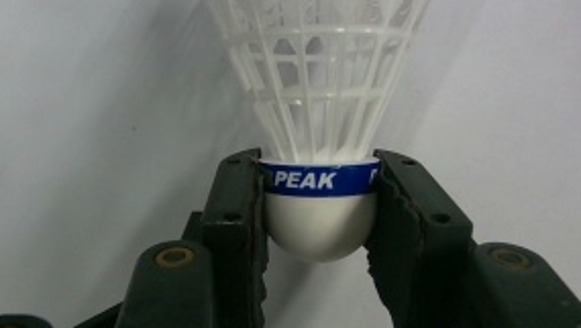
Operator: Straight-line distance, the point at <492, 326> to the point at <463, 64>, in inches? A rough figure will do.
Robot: 4 inches.
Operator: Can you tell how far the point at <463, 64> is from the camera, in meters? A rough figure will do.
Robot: 0.14 meters.
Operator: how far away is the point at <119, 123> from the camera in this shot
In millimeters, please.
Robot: 131 millimeters.
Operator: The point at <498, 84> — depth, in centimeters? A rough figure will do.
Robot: 14 centimeters.
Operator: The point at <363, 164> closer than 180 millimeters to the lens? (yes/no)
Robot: Yes.
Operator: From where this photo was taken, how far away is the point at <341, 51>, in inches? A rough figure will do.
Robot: 3 inches.
